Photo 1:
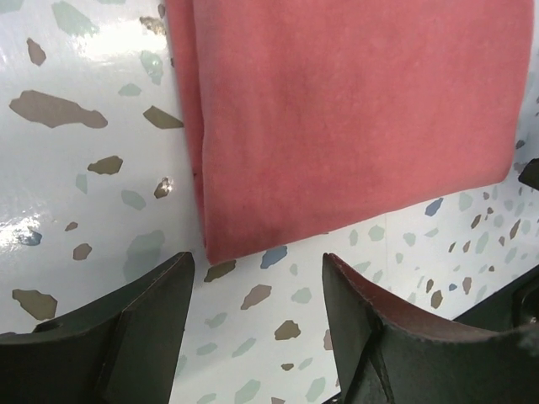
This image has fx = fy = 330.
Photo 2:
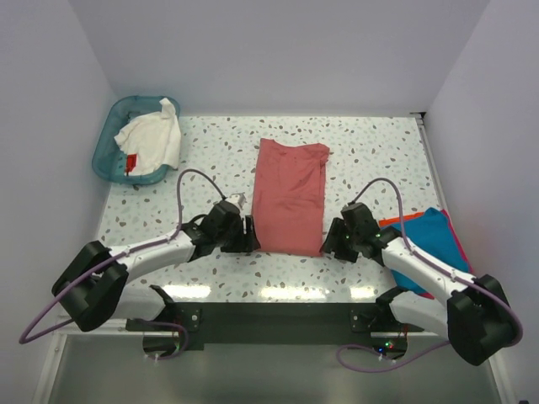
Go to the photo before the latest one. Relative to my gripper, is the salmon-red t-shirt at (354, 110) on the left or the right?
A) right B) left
A) right
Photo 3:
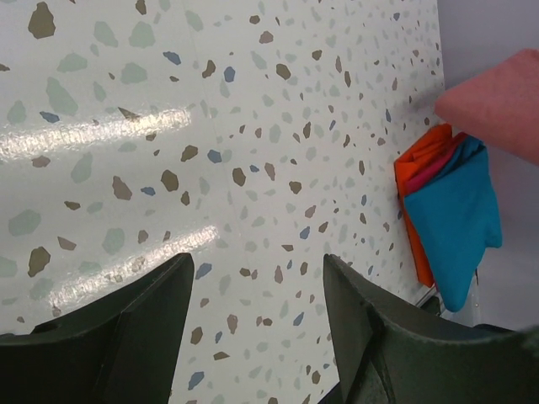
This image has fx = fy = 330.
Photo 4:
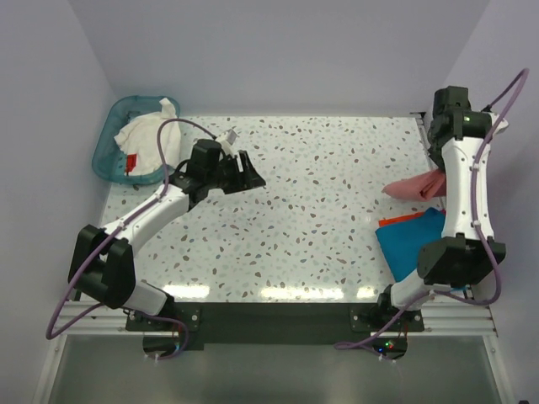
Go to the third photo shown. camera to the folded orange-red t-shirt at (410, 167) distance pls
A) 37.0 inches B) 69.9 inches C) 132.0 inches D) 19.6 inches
D) 19.6 inches
